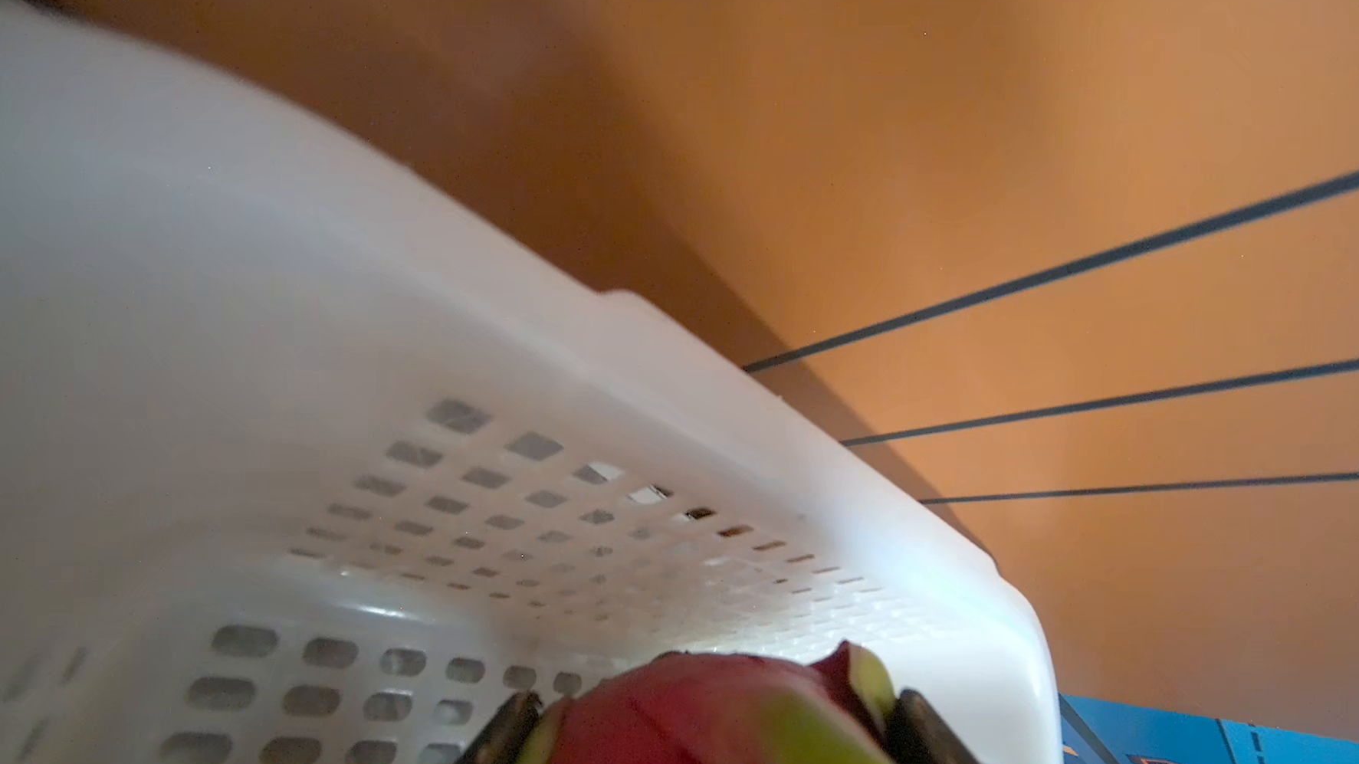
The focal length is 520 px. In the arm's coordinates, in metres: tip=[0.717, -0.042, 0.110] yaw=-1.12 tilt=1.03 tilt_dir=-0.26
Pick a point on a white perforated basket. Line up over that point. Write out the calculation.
White perforated basket: at (385, 480)
Spot straight below the gripper: (520, 666)
Offset right in the picture ~ -0.054 m
Offset up in the picture ~ 0.038 m
Picture right, in the arm's axes = (cos(yaw), sin(yaw)) = (cos(-1.12), sin(-1.12)) = (0.436, -0.900)
Picture up, in the arm's axes = (-sin(yaw), cos(yaw)) = (0.900, 0.436)
Move = offset right * picture right + offset up * picture up = -0.054 * (0.436, -0.900) + 0.038 * (0.900, 0.436) = (0.011, 0.065) m
New position = tip + move = (0.717, -0.042) + (0.011, 0.065) = (0.728, 0.023) m
Length of the move = sqrt(0.011**2 + 0.065**2) = 0.066 m
Lined up already (within 0.02 m)? 0.066 >= 0.02, so no
